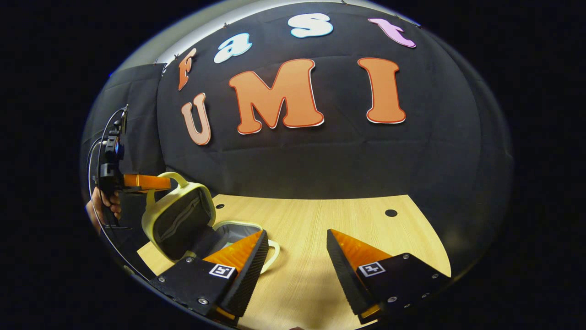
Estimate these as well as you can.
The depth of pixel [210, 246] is 0.367m.
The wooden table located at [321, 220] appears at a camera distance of 0.523m.
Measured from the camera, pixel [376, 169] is 0.517m away.
